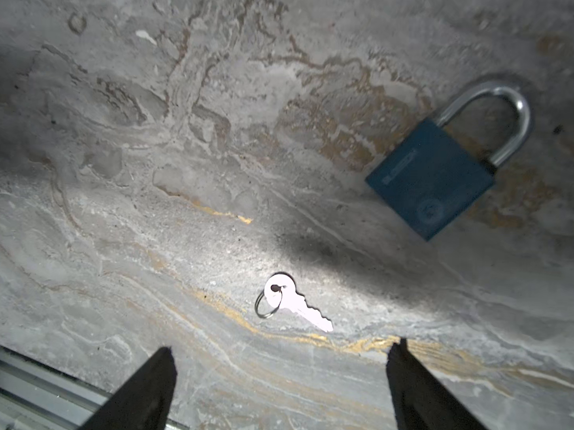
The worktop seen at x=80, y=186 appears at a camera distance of 17.9cm.
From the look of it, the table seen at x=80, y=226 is 18.6cm from the camera.
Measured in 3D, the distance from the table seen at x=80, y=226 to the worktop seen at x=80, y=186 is 2.8cm.
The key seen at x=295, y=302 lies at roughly 15.2cm from the camera.
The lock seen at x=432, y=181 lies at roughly 11.0cm from the camera.
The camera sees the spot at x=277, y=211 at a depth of 14.5cm.
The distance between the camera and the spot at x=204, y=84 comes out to 14.2cm.
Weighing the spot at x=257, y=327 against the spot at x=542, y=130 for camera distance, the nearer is the spot at x=542, y=130.
